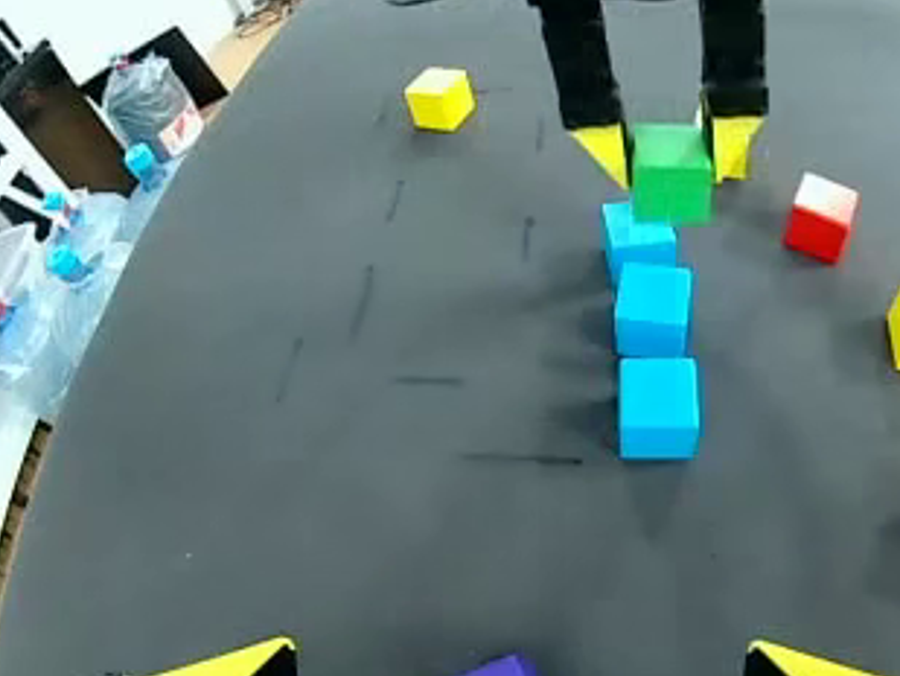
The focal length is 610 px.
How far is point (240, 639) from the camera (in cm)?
24.2
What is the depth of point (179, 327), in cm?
33.2
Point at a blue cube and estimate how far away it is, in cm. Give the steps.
Position in the image: (659, 421)
Edges: (661, 359), (661, 458)
Span in the image = 458 - 359 = 99 px
Real span ≈ 3.9 cm
Distance from the camera = focal length * real span / span in the image = 610 * 3.9 / 99 = 24.0 cm
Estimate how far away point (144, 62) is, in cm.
144.5
